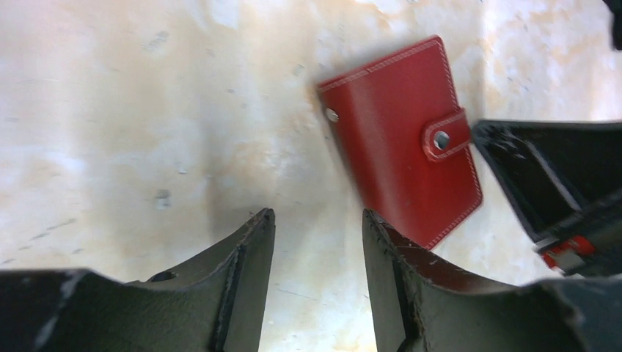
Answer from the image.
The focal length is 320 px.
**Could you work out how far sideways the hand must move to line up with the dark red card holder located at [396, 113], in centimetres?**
That's 4.1 centimetres to the right.

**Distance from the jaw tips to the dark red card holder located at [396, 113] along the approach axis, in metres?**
Estimated 0.048 metres.

